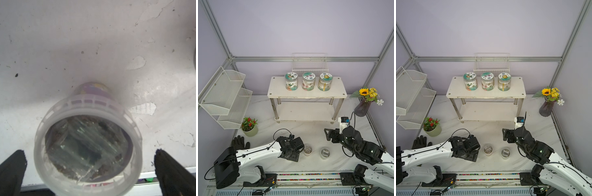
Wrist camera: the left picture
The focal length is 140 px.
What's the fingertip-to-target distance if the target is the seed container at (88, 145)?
Something like 0.5 in.
